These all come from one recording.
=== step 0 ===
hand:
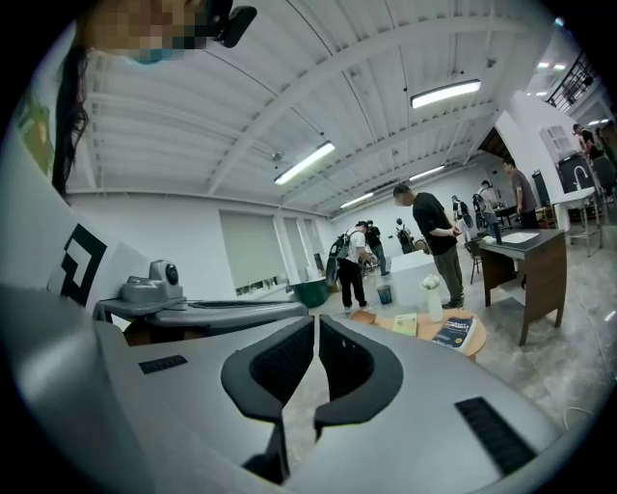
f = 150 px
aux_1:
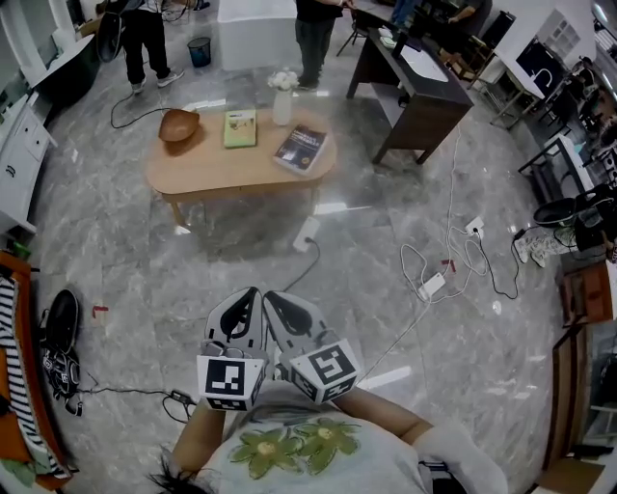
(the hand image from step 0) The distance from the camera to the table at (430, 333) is 0.64 meters.
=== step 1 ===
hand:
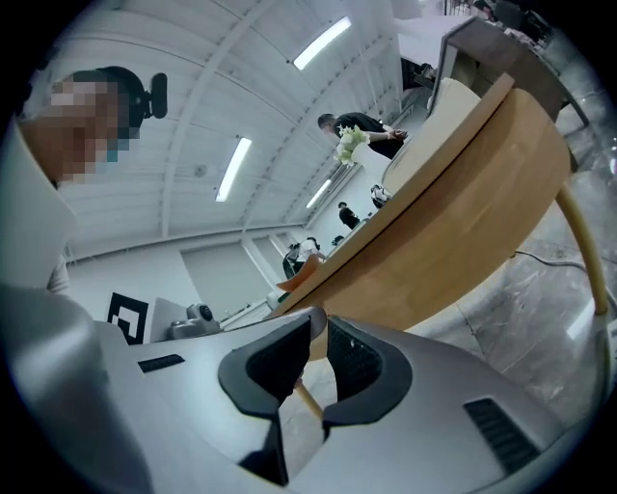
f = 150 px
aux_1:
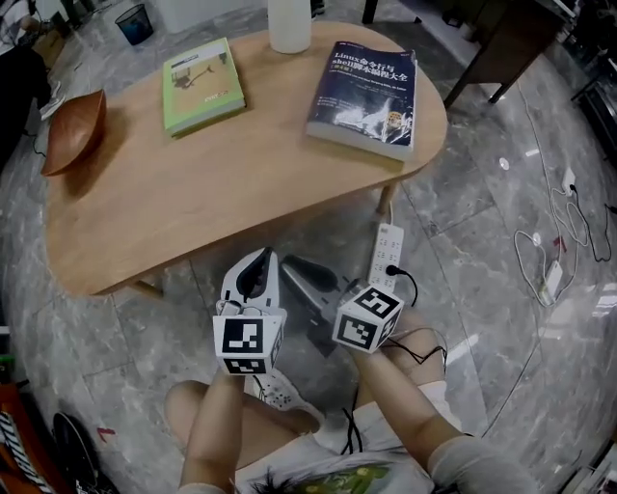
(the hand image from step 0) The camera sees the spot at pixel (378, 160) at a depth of 3.02 meters.
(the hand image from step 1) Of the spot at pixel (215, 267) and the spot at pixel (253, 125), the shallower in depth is the spot at pixel (253, 125).
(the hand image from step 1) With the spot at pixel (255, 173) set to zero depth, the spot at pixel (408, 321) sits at -2.54 meters.
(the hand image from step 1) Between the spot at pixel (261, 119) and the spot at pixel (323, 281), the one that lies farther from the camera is the spot at pixel (261, 119).
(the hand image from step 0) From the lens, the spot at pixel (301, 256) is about 4.39 meters away.
